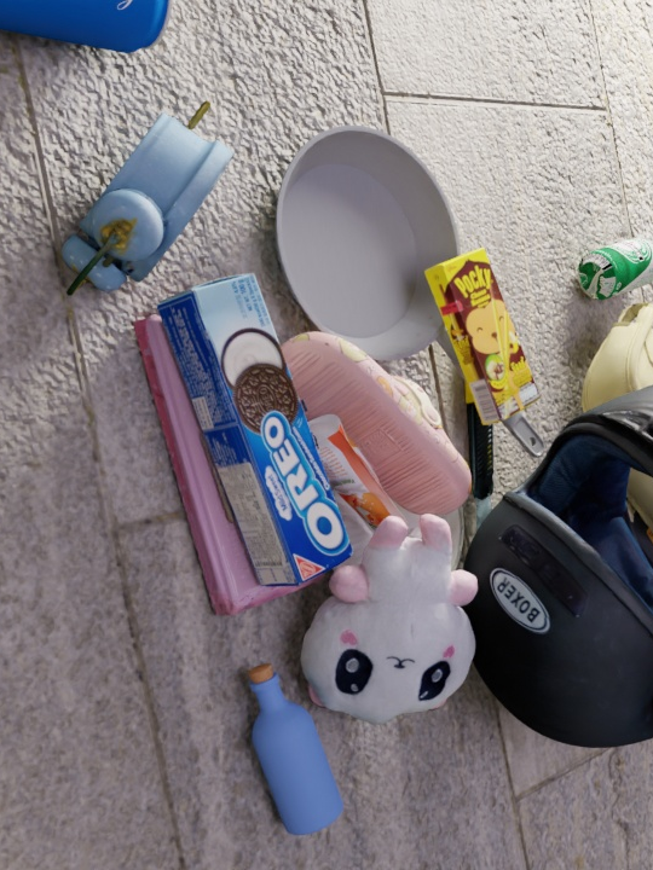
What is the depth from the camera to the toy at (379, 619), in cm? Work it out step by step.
Edge pixels: (391, 515), (391, 720)
Actual span parallel to the image plane ≈ 16.2 cm
Span in pixels = 720 - 515 = 205 px
Focal length ≈ 1110 px
Distance from the camera = focal length * actual span / span in pixels = 1110 * 16.2 / 205 = 87.7 cm
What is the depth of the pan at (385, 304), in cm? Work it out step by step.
Edge pixels: (364, 128), (532, 455)
Actual span parallel to the image plane ≈ 32.7 cm
Span in pixels = sqrt((532 - 364)^2 + (455 - 128)^2) = 368 px
Distance from the camera = focal length * actual span / span in pixels = 1110 * 32.7 / 368 = 98.6 cm
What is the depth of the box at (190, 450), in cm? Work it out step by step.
Edge pixels: (135, 321), (282, 595)
Actual span parallel to the image plane ≈ 23.9 cm
Span in pixels = sqrt((282 - 135)^2 + (595 - 321)^2) = 311 px
Distance from the camera = focal length * actual span / span in pixels = 1110 * 23.9 / 311 = 85.3 cm
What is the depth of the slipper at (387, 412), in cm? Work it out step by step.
Edge pixels: (292, 337), (464, 503)
Actual span parallel to the image plane ≈ 19.7 cm
Span in pixels = sqrt((464 - 292)^2 + (503 - 337)^2) = 239 px
Distance from the camera = focal length * actual span / span in pixels = 1110 * 19.7 / 239 = 91.5 cm
